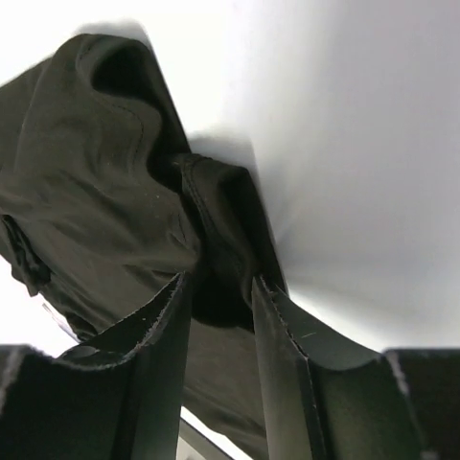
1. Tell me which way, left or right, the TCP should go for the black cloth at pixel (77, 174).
left
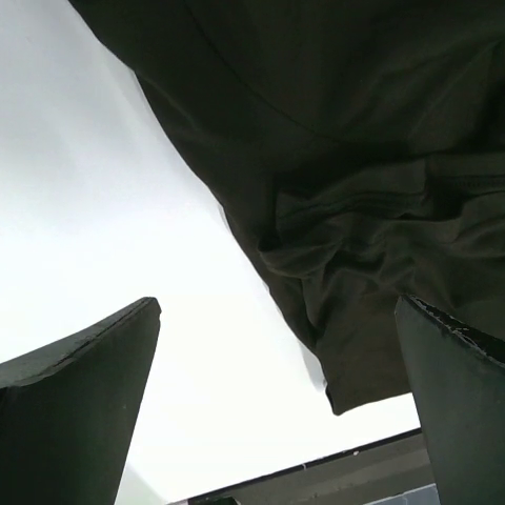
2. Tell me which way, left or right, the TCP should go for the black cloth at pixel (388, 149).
right
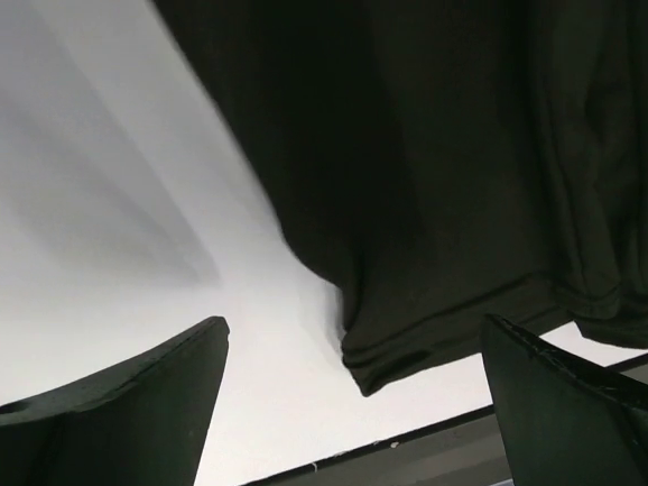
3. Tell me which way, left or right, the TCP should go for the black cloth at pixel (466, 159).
right
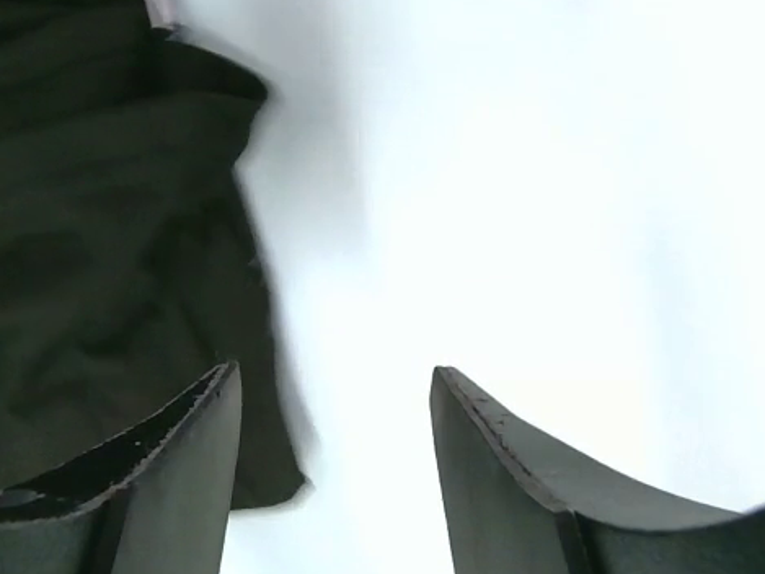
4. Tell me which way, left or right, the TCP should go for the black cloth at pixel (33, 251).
left
